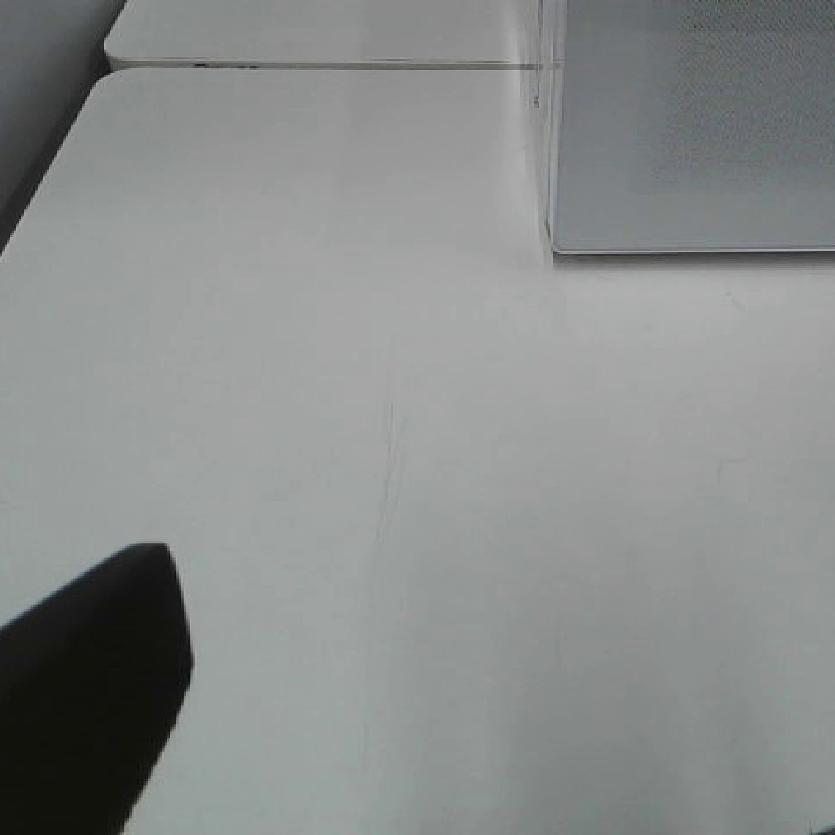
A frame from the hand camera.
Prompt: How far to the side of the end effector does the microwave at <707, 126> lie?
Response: right 0.098 meters

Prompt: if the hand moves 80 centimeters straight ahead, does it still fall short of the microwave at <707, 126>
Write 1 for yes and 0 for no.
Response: 0

